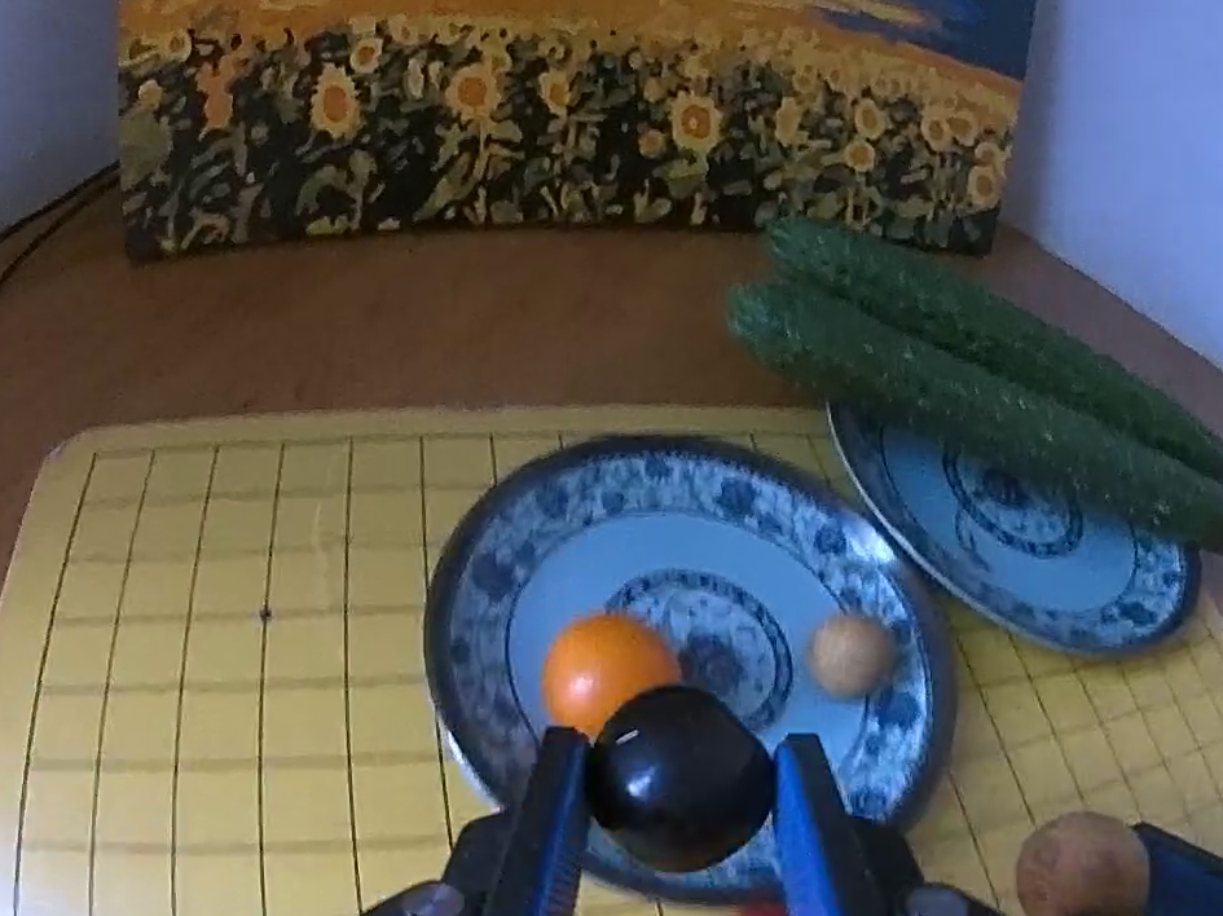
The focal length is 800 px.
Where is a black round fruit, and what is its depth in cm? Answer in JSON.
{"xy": [673, 792], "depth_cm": 11.0}
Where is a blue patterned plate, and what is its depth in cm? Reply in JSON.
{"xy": [511, 572], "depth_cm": 22.2}
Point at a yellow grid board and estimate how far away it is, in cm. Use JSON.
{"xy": [188, 701], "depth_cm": 17.9}
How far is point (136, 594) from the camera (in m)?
0.193
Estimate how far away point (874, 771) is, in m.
0.207
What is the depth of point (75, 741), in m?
0.162
